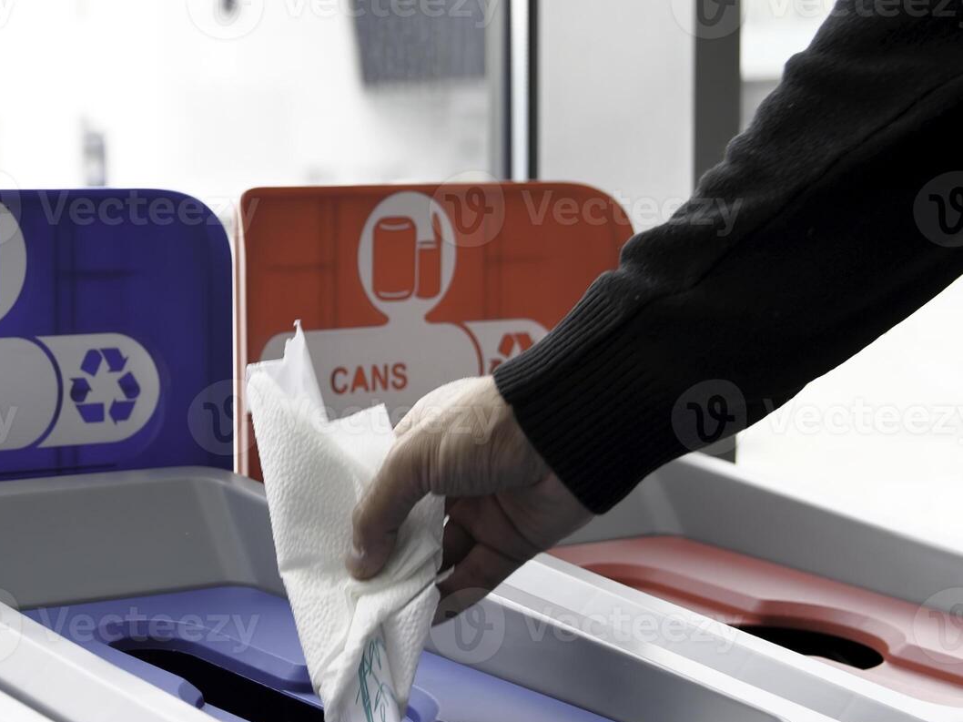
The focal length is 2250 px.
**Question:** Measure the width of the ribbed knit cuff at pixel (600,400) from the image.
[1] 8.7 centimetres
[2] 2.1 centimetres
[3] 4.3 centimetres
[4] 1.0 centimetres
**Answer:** [1]

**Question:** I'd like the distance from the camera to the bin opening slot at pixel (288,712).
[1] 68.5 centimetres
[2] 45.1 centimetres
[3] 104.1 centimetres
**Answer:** [3]

